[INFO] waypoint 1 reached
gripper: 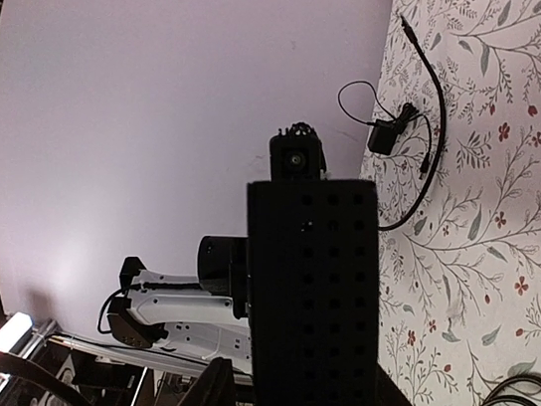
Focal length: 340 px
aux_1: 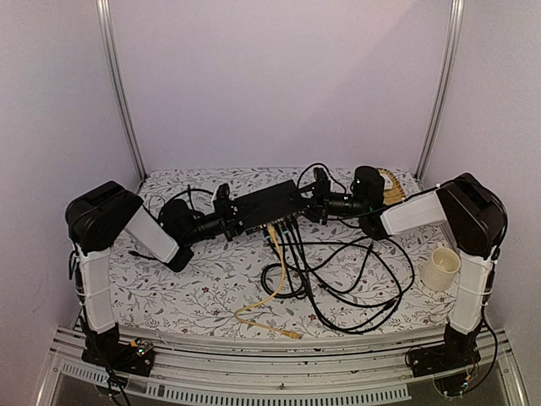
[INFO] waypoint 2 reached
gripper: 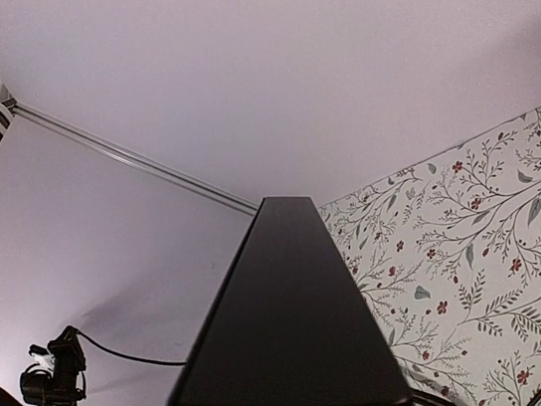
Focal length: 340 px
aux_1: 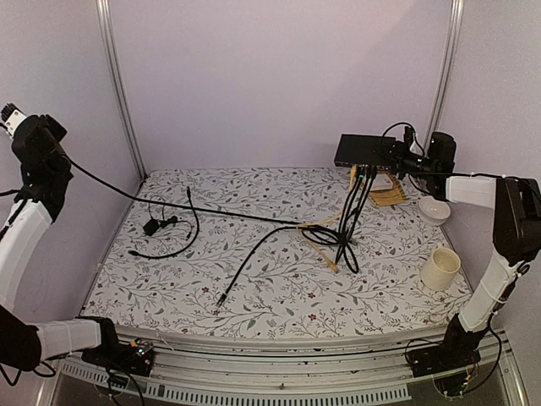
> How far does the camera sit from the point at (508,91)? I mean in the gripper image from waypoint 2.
~306 millimeters.
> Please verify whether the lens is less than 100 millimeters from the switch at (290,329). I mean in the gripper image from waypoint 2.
Yep.
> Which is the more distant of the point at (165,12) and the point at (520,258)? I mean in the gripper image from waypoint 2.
The point at (165,12).
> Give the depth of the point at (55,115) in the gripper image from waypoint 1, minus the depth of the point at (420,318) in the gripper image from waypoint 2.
278 millimeters.
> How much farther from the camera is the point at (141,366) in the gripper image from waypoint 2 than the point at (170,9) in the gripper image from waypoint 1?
204 millimeters.
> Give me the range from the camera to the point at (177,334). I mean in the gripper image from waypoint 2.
~868 millimeters.
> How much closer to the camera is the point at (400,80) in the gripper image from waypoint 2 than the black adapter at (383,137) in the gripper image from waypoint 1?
133 millimeters.
